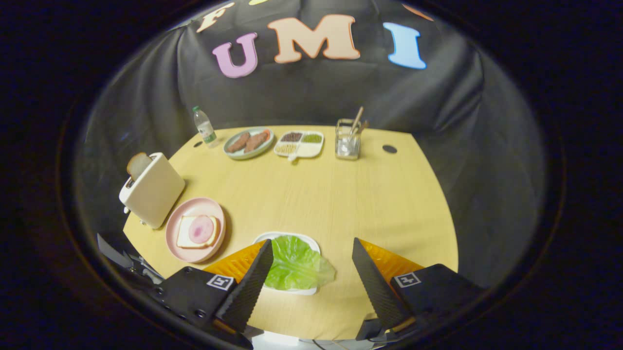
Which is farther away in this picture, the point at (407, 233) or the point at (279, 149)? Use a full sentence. Checking the point at (407, 233) against the point at (279, 149), the farther from the camera turns out to be the point at (279, 149).
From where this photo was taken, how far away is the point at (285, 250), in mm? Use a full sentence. Relative to the camera, the point at (285, 250) sits at a depth of 284 millimetres.
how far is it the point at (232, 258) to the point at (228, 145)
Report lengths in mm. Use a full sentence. The distance from the point at (232, 258) to the point at (228, 145) is 599 millimetres.
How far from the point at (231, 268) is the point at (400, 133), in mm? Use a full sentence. Between the point at (400, 133) and the point at (231, 268), the distance is 783 millimetres.
